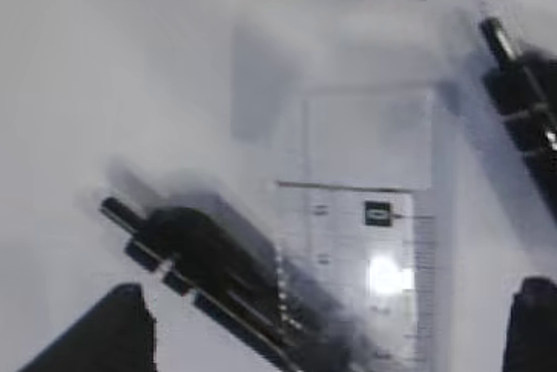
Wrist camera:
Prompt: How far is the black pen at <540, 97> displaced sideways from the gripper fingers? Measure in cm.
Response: Close to 3.9 centimetres right.

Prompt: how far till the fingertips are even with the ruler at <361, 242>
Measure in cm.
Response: 1.9 centimetres.

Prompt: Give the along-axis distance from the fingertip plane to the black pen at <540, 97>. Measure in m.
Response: About 0.024 metres along the axis.

